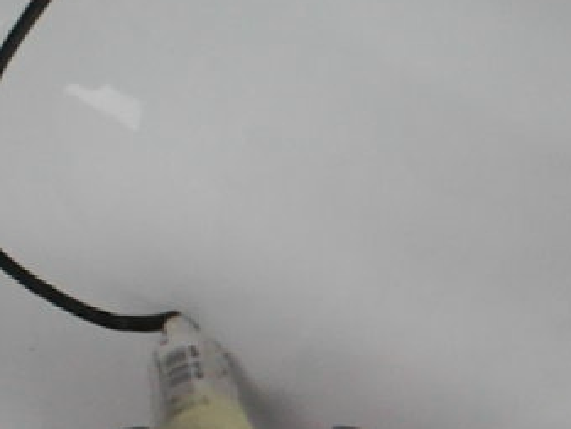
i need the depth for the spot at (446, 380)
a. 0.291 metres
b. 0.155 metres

b

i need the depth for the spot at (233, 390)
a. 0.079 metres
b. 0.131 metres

b

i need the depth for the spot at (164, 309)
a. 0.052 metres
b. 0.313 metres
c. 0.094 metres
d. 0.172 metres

d

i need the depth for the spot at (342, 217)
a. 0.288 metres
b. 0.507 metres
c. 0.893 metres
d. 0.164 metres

d

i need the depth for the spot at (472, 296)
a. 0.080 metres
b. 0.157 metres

b

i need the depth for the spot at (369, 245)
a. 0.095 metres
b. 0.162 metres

b

